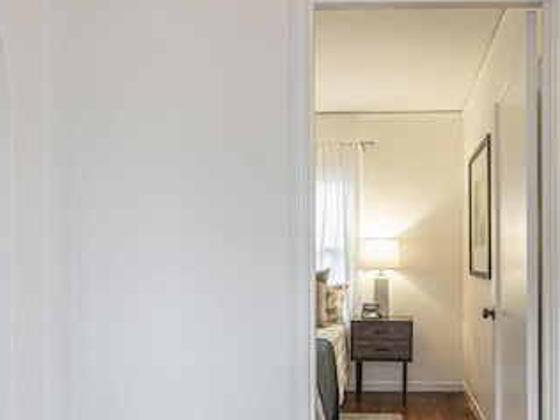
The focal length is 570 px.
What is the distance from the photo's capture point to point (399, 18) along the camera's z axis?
3221mm

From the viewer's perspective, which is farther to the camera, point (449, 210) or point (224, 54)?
point (449, 210)

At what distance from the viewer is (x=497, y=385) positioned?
2.58 m

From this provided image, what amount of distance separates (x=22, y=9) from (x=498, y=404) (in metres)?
2.42

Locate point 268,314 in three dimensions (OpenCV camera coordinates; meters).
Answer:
(-0.03, 0.35, 1.89)

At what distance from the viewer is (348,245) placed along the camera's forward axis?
517cm

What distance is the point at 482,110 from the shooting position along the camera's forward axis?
3.84 m

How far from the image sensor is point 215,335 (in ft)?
6.30

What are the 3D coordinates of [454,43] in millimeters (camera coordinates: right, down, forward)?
(1096, -1035, 3539)

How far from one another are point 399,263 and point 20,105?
12.3ft

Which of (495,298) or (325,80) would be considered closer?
(495,298)

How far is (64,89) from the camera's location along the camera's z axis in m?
2.08

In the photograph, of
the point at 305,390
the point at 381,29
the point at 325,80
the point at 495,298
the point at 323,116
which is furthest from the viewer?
the point at 323,116

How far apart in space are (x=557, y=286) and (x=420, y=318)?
349cm

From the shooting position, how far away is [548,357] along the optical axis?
67.2 inches

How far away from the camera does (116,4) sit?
81.7 inches

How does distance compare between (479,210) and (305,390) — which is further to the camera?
(479,210)

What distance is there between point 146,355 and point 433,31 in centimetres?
248

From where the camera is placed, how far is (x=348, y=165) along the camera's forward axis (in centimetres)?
525

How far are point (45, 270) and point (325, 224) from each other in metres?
3.40

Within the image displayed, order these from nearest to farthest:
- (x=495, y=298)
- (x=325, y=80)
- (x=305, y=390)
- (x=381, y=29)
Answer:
(x=305, y=390) < (x=495, y=298) < (x=381, y=29) < (x=325, y=80)

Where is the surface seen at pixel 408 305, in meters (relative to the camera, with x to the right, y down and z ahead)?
(1.19, 0.89, 5.13)

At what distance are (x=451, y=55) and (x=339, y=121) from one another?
5.62 ft
